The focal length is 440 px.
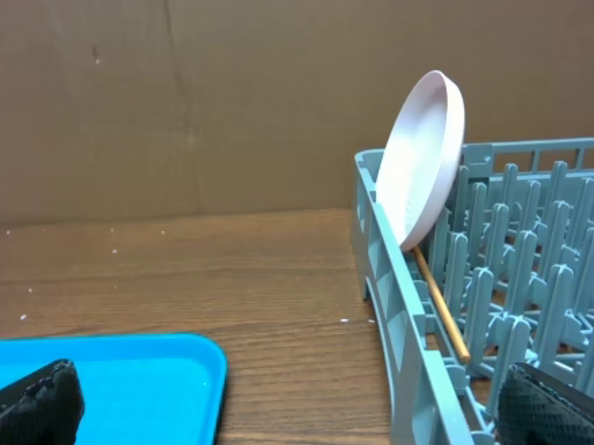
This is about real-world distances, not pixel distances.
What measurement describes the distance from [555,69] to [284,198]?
0.385 meters

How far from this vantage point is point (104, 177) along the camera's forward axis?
61.9 centimetres

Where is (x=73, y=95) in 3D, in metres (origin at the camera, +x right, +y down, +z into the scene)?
(-0.294, -0.167, 0.569)

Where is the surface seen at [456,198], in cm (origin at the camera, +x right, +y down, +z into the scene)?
(17.9, -2.7, 49.6)

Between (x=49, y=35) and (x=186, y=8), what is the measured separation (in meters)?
0.177

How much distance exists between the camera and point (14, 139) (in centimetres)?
59.6

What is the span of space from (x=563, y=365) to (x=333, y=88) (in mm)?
399

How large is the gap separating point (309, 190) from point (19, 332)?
15.17 inches

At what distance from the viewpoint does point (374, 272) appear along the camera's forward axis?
36.5cm

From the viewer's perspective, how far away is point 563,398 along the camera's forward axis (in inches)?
2.97

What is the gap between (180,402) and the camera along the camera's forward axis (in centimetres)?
32.5

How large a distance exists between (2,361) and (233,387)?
0.211m

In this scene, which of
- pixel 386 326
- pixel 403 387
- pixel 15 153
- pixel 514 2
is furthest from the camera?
pixel 15 153

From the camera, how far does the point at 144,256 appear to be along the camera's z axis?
54.0cm

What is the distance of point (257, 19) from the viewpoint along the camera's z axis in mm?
531

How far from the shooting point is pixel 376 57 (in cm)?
55.0

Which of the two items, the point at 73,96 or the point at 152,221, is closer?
the point at 73,96

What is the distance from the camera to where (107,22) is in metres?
0.531

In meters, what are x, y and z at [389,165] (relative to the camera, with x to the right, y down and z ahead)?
(0.104, -0.064, 0.501)

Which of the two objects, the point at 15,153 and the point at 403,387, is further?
the point at 15,153

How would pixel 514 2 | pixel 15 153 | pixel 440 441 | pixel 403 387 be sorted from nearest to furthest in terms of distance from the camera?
1. pixel 440 441
2. pixel 403 387
3. pixel 514 2
4. pixel 15 153

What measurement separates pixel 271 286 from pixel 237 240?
120 millimetres

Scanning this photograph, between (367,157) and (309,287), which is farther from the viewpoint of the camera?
(367,157)
